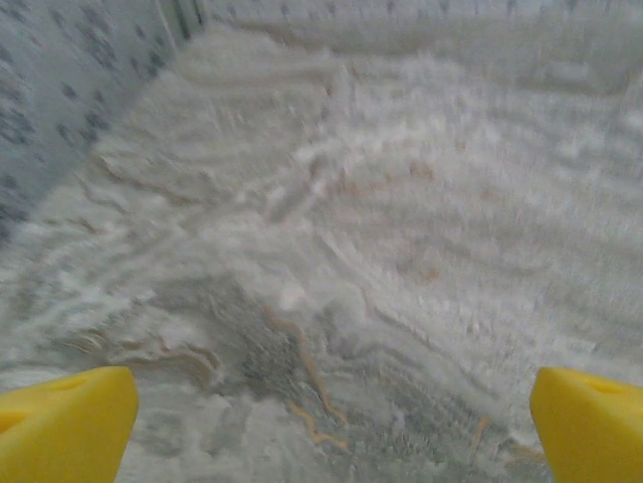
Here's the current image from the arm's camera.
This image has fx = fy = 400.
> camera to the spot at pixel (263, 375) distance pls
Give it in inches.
6.3 in or so.
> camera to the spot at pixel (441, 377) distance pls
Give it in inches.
6.0 in or so.
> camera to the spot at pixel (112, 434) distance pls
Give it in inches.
3.2 in or so.
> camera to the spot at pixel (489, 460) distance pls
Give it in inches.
5.2 in or so.
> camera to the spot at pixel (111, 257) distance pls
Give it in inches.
8.3 in or so.
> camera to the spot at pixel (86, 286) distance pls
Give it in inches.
7.9 in or so.
